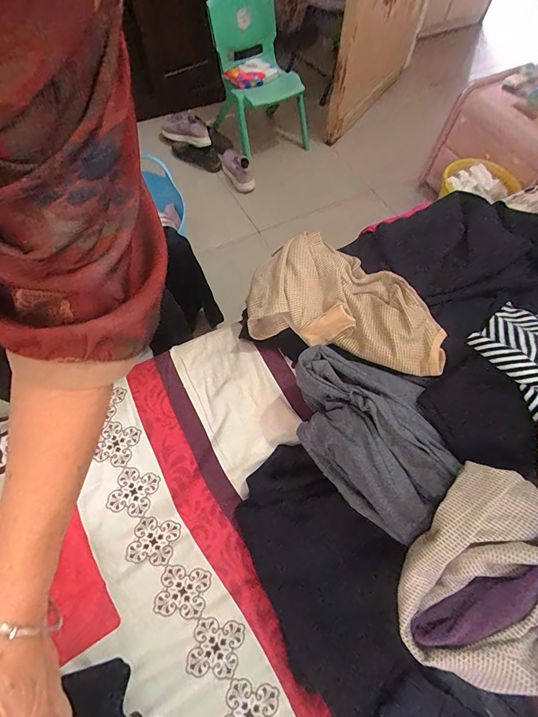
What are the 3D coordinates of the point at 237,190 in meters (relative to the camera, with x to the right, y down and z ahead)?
(-0.140, -0.746, 1.550)

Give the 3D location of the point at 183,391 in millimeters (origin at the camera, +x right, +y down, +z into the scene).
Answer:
(-154, 60, 634)

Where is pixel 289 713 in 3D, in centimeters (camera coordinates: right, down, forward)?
(2.6, 45.4, 44.8)

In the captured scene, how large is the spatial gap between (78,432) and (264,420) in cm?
37.9

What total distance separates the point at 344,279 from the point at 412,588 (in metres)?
0.48

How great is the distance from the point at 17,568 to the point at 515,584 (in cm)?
48.4

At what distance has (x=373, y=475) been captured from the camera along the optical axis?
0.47m

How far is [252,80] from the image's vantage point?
1421 millimetres

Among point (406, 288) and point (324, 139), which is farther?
point (324, 139)

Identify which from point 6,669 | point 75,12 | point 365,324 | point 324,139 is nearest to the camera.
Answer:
point 75,12

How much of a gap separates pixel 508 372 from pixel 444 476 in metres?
0.21

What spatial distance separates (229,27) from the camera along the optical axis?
1.43 metres

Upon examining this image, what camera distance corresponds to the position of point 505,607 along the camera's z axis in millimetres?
384

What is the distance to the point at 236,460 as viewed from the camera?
23.27 inches

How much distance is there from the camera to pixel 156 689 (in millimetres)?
450

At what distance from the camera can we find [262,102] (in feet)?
4.68

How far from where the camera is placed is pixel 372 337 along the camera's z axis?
1.974 feet

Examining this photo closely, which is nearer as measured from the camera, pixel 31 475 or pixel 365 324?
pixel 31 475

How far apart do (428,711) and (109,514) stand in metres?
0.49

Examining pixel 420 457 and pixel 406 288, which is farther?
pixel 406 288

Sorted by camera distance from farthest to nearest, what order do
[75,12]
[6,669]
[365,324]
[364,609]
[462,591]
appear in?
[365,324], [364,609], [462,591], [6,669], [75,12]

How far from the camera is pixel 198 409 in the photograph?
2.041ft

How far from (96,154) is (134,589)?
21.43 inches
